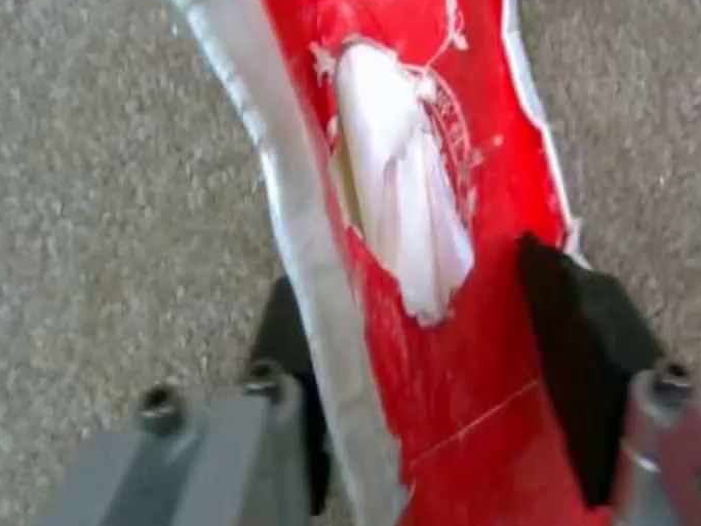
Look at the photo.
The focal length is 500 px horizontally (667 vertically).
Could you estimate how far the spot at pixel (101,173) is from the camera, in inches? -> Estimated at 6.1 in.
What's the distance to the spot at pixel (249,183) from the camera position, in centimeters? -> Maybe 14.8 cm.
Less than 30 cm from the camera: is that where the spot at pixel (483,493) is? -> Yes
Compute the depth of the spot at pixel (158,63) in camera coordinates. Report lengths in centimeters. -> Looks like 15.5 cm.
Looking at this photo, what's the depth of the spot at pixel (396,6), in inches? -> Around 5.2 in.
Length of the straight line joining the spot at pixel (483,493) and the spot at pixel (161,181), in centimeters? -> I'd say 11.1 cm.
